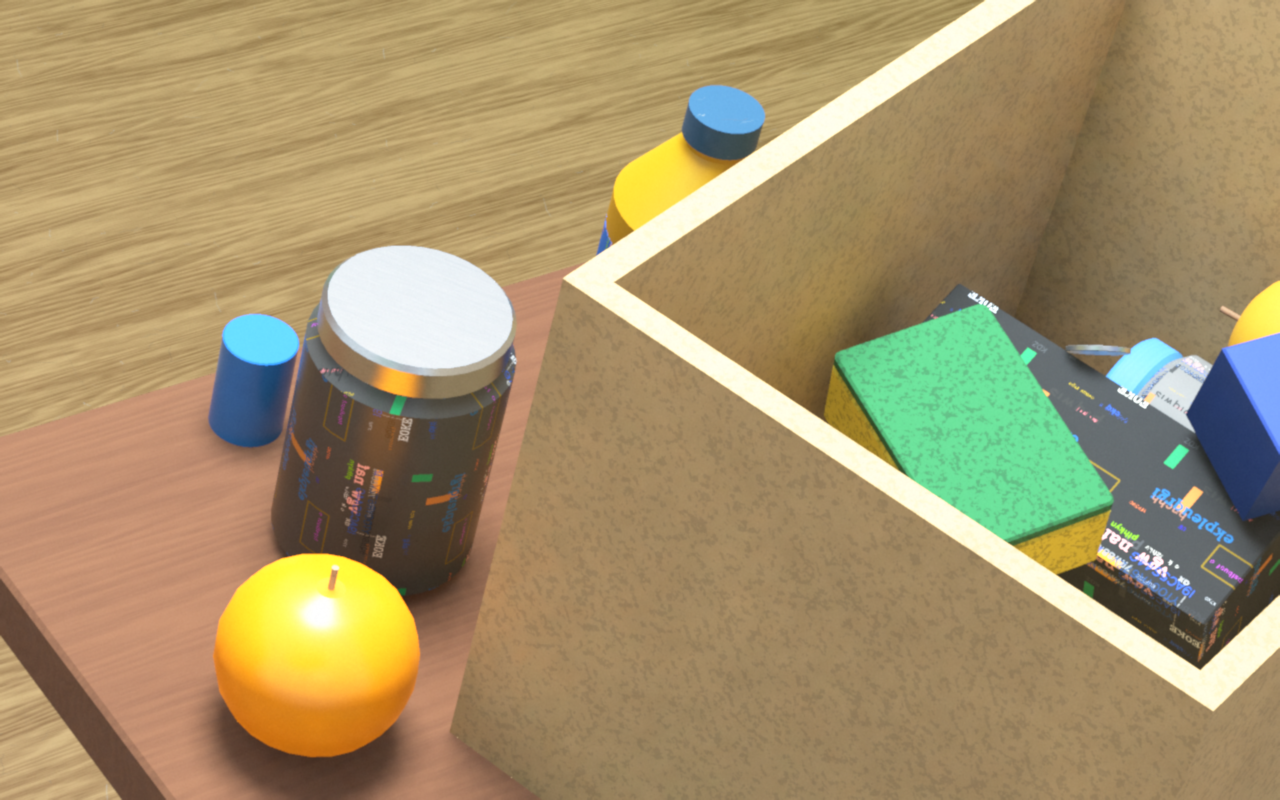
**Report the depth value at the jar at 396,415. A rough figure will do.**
Around 1.4 meters

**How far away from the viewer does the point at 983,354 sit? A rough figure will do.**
Around 1.4 meters

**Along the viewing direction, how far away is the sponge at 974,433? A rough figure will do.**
Around 1.4 meters

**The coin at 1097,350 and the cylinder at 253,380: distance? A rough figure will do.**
Around 0.3 meters

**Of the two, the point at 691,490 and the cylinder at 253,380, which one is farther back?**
The cylinder at 253,380

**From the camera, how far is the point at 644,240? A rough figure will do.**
Around 1.3 meters

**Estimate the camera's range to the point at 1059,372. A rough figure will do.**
Around 1.4 meters

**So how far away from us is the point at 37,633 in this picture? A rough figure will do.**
Around 1.4 meters

